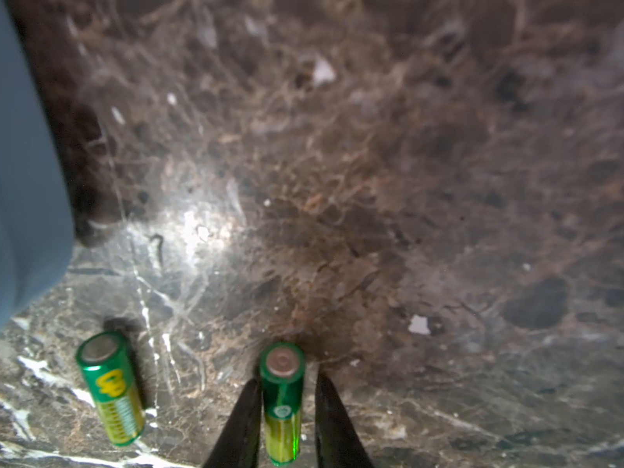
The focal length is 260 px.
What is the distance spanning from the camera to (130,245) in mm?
69

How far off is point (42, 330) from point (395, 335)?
0.12 meters

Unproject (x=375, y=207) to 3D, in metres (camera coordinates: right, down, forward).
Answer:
(0.015, -0.006, 0.065)

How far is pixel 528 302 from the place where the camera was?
0.08 m

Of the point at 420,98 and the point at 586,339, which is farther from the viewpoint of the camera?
the point at 586,339

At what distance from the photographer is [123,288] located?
76 millimetres

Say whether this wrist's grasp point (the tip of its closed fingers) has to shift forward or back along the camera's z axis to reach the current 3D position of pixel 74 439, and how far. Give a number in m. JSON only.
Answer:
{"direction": "forward", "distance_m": 0.028}

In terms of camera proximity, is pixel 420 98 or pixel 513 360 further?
pixel 513 360

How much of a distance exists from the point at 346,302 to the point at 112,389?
0.285 ft

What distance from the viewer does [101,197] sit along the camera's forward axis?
2.46 inches

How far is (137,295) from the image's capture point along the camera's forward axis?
0.08 meters

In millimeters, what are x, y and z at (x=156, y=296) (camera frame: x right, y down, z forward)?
(-49, 18, 77)

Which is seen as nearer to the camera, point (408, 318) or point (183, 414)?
point (408, 318)

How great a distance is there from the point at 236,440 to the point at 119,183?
6.7cm

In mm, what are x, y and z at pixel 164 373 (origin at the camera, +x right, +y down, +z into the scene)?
(-57, 50, 94)

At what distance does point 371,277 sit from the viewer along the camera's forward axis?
0.242 ft

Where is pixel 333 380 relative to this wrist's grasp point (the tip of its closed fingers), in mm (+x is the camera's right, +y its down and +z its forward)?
(16, -4, 0)

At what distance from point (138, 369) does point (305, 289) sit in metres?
0.08

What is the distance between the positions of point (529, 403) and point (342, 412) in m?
0.07

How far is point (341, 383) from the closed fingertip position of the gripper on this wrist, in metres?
0.02

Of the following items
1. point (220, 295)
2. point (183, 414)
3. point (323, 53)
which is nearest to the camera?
point (323, 53)

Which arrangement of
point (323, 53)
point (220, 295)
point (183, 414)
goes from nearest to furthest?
1. point (323, 53)
2. point (220, 295)
3. point (183, 414)

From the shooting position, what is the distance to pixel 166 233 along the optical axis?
67 mm

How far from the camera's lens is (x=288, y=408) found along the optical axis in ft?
0.28

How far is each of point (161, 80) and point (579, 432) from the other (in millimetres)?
167

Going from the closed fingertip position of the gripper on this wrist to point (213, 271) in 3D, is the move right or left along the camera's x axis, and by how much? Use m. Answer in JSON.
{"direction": "left", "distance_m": 0.019}

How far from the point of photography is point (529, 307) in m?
0.08
